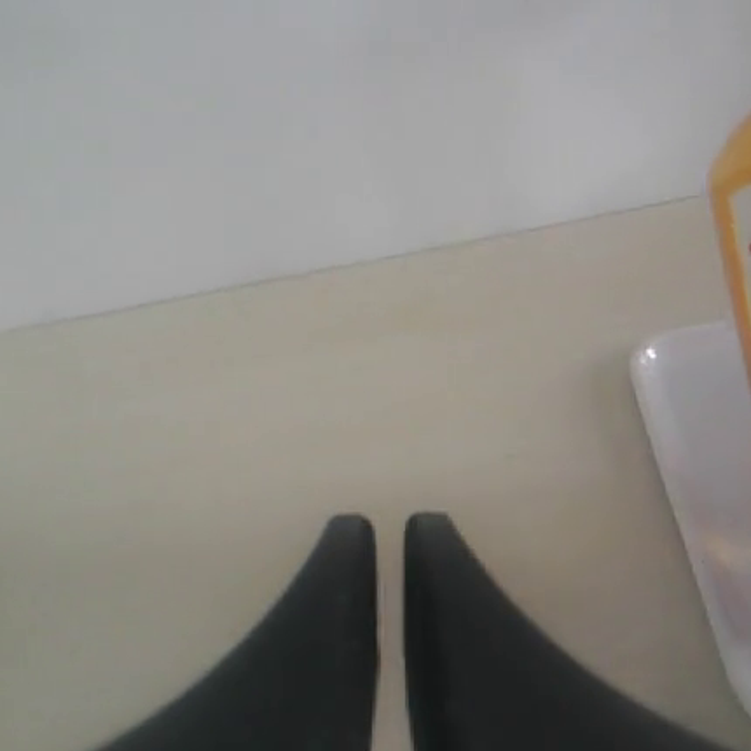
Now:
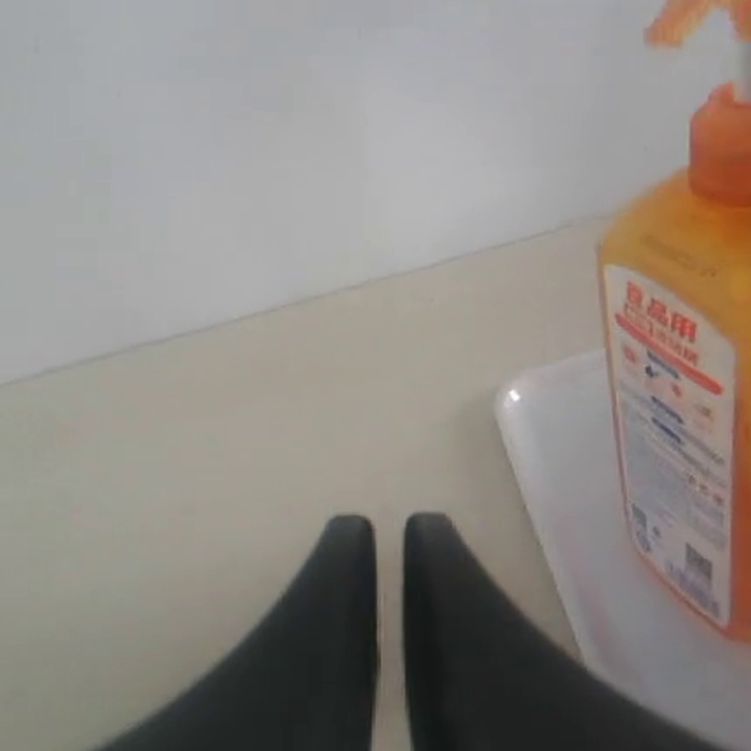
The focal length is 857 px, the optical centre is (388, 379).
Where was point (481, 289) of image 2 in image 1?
[618, 251]
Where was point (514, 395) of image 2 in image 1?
[650, 353]
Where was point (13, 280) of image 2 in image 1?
[175, 207]
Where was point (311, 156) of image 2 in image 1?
[468, 107]
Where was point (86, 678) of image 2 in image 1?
[232, 574]
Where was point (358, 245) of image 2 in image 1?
[501, 199]
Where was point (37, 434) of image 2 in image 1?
[185, 353]
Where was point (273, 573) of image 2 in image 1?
[406, 499]
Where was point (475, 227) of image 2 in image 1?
[619, 190]
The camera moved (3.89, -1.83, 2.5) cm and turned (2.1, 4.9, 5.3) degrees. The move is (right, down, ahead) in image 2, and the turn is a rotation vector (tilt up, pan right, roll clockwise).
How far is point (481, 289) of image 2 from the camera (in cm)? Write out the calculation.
In image 1: (618, 251)
Lens distortion: small
Without the rotation = (618, 251) rotated by (-2.1, -4.9, -5.3) degrees = (529, 268)
Shift in x = 529 − 481 = 48 px
Pixels from centre = 529 − 388 = 141 px
Depth = (focal length × move right − pixels from centre × move ahead) ÷ shift = (857 × 3.89 − 141 × 2.5) ÷ 48 = (3333.73 − 352.5) ÷ 48 = 2981.23 ÷ 48 = 62.1 cm
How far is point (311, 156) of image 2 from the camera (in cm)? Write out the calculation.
In image 1: (468, 107)
Lens distortion: small
Without the rotation = (468, 107) rotated by (-2.1, -4.9, -5.3) degrees = (370, 139)
Shift in x = 370 − 311 = 59 px
Pixels from centre = 370 − 388 = -18 px
Depth = (focal length × move right − pixels from centre × move ahead) ÷ shift = (857 × 3.89 − (-18) × 2.5) ÷ 59 = (3333.73 − (-45)) ÷ 59 = 3378.73 ÷ 59 = 57.3 cm
